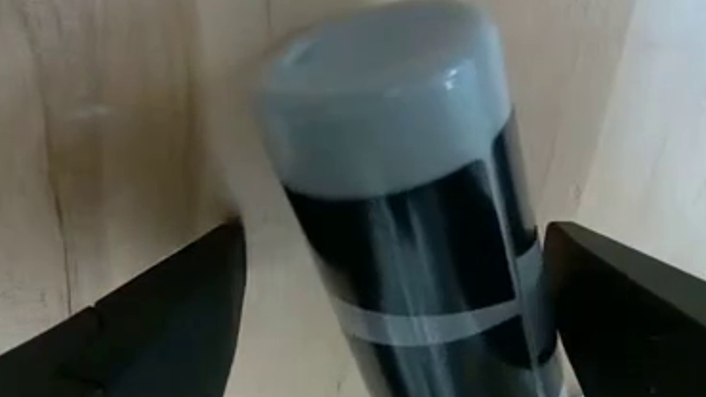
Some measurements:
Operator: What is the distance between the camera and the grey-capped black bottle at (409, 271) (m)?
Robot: 0.080 metres from the camera.
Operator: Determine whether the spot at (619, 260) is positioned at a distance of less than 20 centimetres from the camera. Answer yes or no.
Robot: yes
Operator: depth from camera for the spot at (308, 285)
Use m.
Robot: Approximately 0.112 metres.
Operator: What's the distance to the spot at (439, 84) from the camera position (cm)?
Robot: Around 7.1 centimetres.
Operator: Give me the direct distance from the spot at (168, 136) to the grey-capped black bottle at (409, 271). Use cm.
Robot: I get 4.3 centimetres.
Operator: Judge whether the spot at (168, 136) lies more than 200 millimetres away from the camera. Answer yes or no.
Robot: no
